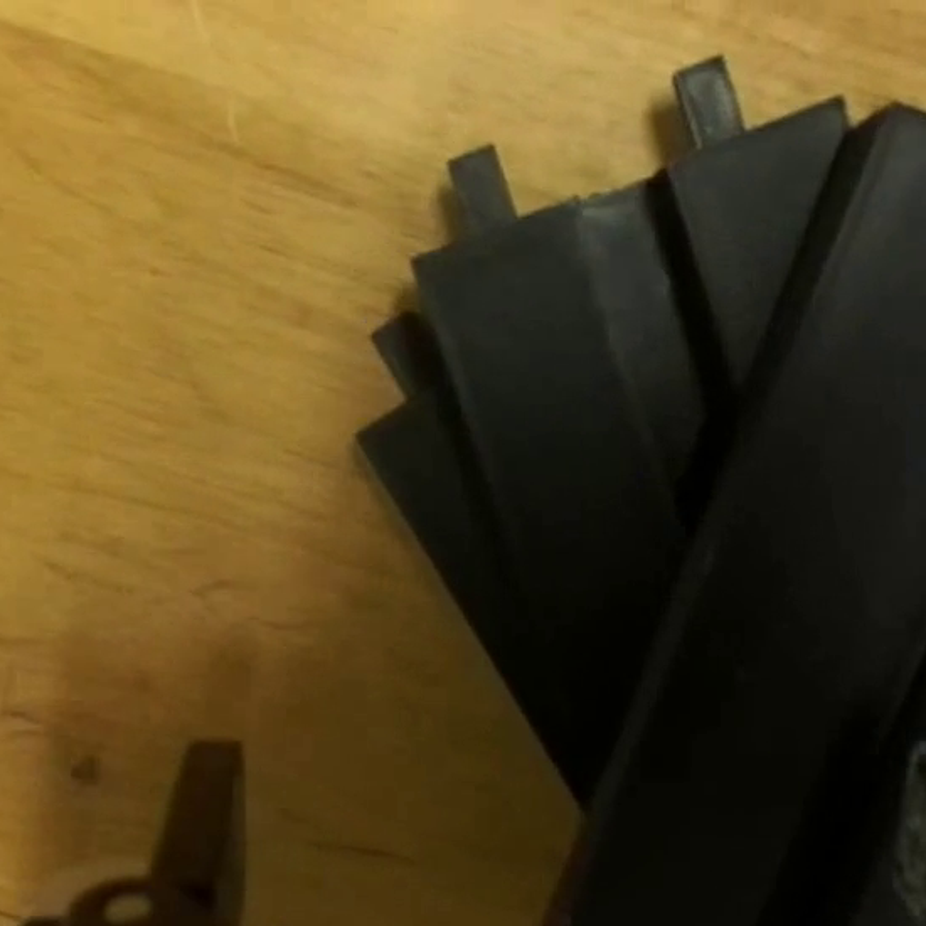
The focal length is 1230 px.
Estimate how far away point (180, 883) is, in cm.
12.3
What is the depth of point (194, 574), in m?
0.22
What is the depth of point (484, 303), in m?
0.18
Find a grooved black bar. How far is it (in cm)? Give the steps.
Location: (874, 443)
Edges: (683, 572), (919, 661)
Apparent size = √((919 − 683)² + (661 − 572)²) = 252 px
Physical size ≈ 3.6 cm
Distance from the camera = focal length × physical size ÷ apparent size = 1230 × 3.6 ÷ 252 = 17.6 cm
